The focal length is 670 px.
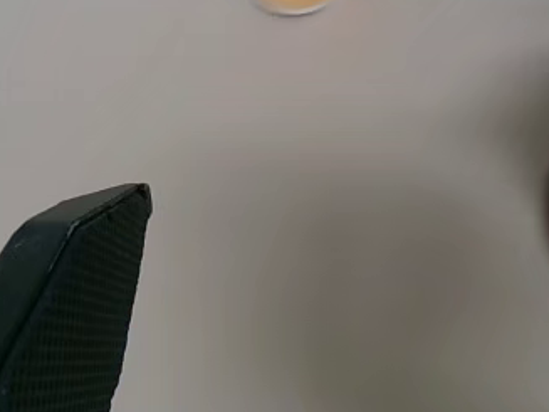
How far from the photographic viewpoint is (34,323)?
6.6cm

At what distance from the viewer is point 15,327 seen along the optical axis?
6.5 cm

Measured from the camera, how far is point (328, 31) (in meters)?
0.351

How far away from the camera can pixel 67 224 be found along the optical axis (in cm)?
7.8

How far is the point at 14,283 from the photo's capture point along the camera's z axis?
0.229 ft

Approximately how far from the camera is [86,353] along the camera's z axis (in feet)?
0.258

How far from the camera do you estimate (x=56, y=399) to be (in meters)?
0.071
